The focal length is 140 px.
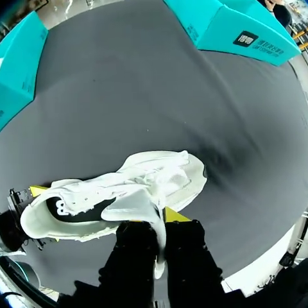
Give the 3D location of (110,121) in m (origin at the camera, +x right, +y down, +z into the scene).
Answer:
(-0.074, -0.056, 0.218)

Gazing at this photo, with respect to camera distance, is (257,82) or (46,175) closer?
(46,175)

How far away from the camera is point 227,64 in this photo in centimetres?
23.1

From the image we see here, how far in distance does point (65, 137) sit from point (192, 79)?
10.50 inches

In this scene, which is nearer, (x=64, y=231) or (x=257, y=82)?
(x=64, y=231)

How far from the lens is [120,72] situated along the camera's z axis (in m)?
0.22

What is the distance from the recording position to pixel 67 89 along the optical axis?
0.21 metres

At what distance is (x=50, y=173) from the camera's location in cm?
21.1

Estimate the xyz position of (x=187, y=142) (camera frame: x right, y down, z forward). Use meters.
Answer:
(0.057, -0.021, 0.227)

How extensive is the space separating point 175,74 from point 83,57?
8.17 inches

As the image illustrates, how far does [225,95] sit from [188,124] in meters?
0.11

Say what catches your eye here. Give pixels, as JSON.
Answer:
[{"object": "tongue", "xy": [138, 209]}]

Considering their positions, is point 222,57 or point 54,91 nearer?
point 54,91

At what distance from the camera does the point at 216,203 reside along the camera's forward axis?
0.766 ft

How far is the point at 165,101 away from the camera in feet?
0.73

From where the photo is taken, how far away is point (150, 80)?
0.22 m

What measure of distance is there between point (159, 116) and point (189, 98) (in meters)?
0.07

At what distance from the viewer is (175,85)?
0.22 meters
